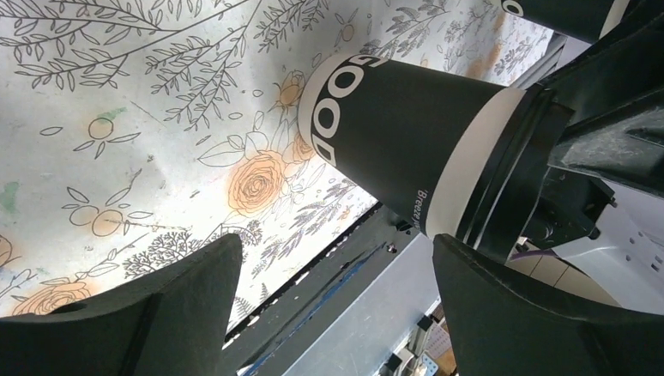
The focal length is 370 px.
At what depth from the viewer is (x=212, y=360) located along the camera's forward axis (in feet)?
0.38

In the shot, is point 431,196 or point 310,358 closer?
point 431,196

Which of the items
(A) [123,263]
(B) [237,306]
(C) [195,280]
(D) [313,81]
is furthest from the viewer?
(B) [237,306]

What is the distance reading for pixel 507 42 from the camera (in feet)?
1.27

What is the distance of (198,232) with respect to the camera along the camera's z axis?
0.641 ft

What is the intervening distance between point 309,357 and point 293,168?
259 millimetres

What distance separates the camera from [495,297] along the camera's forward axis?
88mm

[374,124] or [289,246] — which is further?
[289,246]

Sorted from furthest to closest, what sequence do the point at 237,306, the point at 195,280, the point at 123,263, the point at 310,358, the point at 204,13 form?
the point at 310,358
the point at 237,306
the point at 123,263
the point at 204,13
the point at 195,280

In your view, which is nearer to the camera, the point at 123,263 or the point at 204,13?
the point at 204,13

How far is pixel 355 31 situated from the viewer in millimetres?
209

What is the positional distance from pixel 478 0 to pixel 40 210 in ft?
1.05

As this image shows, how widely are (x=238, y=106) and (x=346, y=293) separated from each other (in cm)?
26.1

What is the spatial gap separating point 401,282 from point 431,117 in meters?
0.41

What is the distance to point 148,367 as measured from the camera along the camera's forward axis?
0.256 ft

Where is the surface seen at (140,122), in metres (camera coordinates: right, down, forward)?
(-0.074, -0.025, 0.145)

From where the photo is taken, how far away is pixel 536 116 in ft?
0.43

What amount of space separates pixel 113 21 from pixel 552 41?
58.9 cm

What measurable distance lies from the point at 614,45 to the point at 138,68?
216 millimetres

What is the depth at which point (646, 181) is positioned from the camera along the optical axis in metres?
0.17

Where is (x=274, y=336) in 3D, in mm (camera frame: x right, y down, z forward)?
(-49, 129, 318)

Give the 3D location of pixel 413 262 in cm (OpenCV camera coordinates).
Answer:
(11.7, 10.6, 52.0)

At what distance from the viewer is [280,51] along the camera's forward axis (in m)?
0.18
